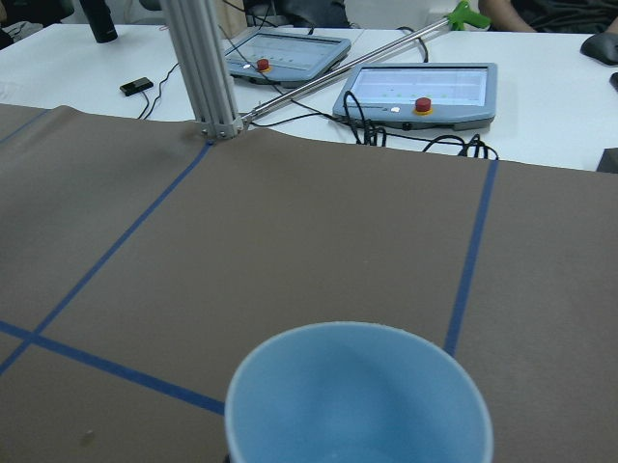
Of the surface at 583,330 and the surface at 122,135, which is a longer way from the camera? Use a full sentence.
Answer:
Between the surface at 583,330 and the surface at 122,135, the one lying at greater depth is the surface at 122,135.
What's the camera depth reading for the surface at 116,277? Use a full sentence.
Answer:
Seen from the camera, the surface at 116,277 lies at a depth of 50.1 cm.
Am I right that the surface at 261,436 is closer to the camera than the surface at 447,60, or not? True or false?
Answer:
True
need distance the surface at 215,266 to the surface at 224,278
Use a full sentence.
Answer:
Measured point to point, the surface at 215,266 and the surface at 224,278 are 2.2 cm apart.
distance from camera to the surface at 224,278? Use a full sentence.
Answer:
The z-distance from the camera to the surface at 224,278 is 47.9 cm.
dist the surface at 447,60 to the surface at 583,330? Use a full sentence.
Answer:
The surface at 447,60 and the surface at 583,330 sit about 78.3 cm from each other.
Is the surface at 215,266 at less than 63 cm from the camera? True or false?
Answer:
True
